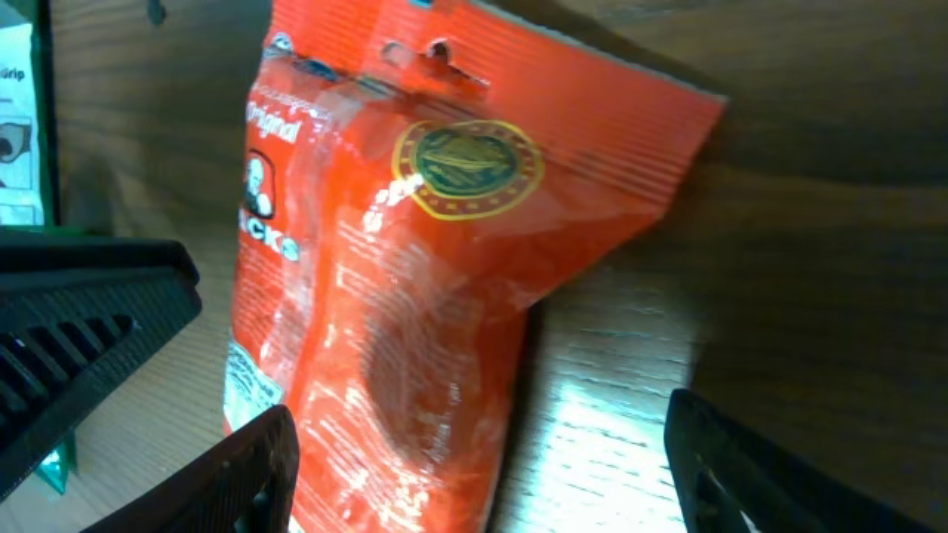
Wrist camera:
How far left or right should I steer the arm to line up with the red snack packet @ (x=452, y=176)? Maybe 0.3 centimeters to the left.
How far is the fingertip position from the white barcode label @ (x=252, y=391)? Approximately 6.8 centimeters.
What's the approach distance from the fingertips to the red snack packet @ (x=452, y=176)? 1.6 centimeters more.
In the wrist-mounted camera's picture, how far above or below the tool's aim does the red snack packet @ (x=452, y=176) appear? Go 4.9 centimeters up.
